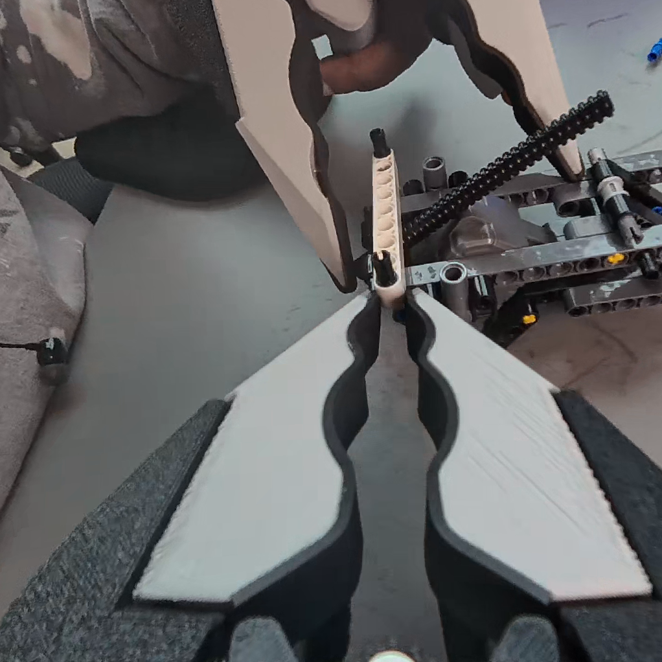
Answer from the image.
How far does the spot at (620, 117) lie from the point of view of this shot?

Roughly 0.231 meters.

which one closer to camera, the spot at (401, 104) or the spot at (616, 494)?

The closer one is the spot at (616, 494).

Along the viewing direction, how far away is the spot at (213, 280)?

Close to 0.274 meters.

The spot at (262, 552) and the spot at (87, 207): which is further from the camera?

That's the spot at (87, 207).

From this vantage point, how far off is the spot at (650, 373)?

Around 0.164 meters.

